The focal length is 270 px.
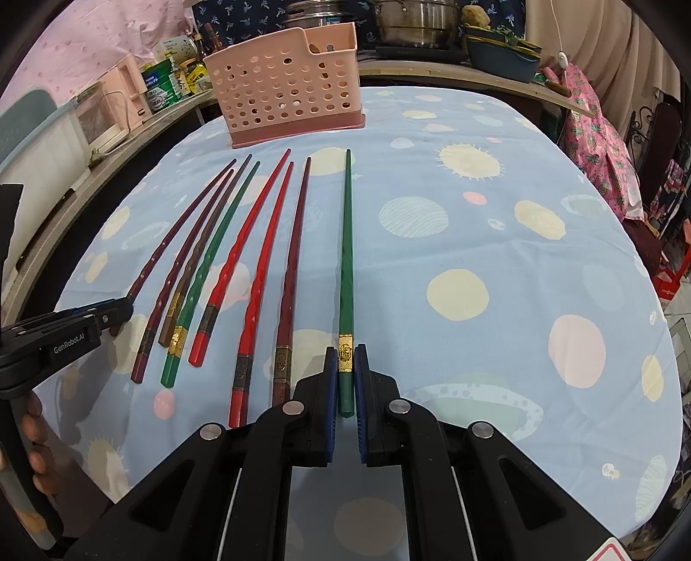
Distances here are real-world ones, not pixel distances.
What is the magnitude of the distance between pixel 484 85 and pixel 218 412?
0.766 m

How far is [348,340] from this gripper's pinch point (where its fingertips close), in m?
0.012

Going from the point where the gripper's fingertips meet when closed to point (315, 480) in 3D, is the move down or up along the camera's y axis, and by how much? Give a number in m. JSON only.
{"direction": "down", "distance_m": 0.047}

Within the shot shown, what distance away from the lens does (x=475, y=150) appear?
229 millimetres

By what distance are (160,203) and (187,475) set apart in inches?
12.78

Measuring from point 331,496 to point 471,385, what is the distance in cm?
8.1

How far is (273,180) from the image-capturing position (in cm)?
23.0

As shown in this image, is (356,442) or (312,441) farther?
(356,442)

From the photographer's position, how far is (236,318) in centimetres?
15.0

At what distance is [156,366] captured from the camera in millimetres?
136

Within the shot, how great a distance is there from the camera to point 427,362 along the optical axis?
0.121 metres

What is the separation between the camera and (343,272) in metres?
0.157

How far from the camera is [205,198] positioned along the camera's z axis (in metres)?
0.239

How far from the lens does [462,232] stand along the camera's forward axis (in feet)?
0.543

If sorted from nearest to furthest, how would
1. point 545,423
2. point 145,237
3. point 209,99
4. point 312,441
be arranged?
point 312,441 → point 545,423 → point 145,237 → point 209,99

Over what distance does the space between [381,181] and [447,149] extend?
93 mm

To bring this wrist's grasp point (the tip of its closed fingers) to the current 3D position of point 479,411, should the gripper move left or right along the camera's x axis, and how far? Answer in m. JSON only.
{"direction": "right", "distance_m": 0.059}

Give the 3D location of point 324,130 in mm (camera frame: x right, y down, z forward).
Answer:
(-27, -194, 284)

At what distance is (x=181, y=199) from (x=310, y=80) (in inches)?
7.91

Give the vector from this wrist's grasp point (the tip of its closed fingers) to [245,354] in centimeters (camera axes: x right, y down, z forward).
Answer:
(-5.5, -0.2, 0.3)

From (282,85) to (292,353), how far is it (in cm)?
29.3

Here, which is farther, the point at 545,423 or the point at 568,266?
the point at 568,266

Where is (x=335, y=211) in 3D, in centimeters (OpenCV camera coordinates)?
(-0.9, -5.8, 19.3)

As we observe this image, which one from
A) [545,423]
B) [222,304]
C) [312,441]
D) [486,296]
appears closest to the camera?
[312,441]

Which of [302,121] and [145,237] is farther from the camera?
[302,121]

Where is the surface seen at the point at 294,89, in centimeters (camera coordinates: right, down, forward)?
(-6.1, -23.3, 24.2)

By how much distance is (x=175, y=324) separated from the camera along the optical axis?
154 millimetres
